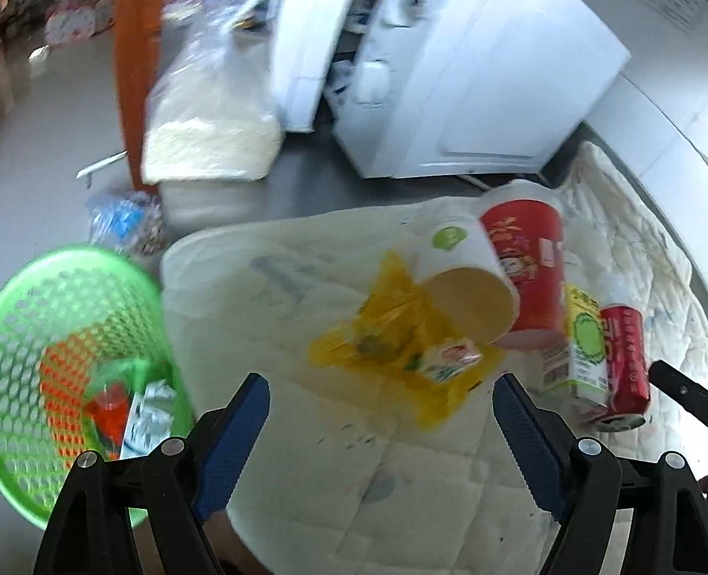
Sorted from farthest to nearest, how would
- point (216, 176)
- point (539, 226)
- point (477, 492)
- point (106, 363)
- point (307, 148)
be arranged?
point (106, 363) > point (307, 148) > point (216, 176) > point (539, 226) > point (477, 492)

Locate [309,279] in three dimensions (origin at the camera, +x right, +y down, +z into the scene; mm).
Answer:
(-31, -5, 227)

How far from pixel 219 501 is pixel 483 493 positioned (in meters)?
0.185

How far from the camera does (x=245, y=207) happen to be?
0.255 m

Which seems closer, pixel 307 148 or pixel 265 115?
pixel 265 115

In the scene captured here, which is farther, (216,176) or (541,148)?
(541,148)

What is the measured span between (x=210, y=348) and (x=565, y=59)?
379 mm

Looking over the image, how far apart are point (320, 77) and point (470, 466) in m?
0.335

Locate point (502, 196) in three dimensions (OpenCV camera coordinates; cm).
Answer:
(11.9, -7.4, 24.5)

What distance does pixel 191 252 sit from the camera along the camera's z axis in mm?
208

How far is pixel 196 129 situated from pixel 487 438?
310 mm

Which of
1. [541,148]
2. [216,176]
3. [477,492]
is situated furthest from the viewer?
[541,148]

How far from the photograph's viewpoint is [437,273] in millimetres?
172

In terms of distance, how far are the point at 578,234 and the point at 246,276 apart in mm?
384

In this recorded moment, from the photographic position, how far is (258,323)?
0.201 m

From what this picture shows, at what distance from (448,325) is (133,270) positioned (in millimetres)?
268

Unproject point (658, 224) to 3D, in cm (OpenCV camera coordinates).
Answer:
(36.0, -7.8, 26.9)

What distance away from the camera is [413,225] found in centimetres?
28.7

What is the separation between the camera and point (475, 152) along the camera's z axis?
30.8 centimetres

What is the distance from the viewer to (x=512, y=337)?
22.0cm

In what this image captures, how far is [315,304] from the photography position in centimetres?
21.9

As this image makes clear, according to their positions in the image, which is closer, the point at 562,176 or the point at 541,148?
the point at 541,148

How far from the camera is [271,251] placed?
0.747 feet
